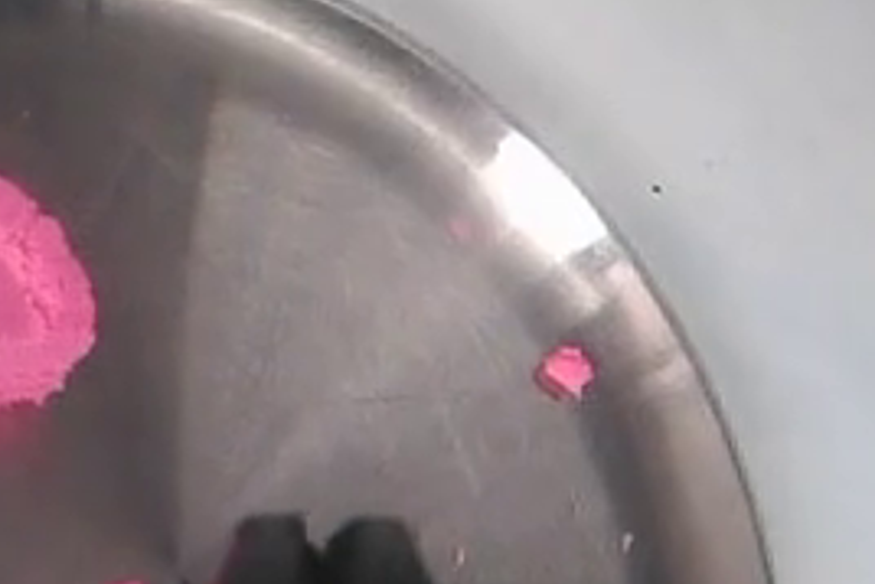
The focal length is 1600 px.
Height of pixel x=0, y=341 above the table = 2.8 cm
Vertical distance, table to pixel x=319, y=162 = 0.0 cm
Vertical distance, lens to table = 27.3 cm
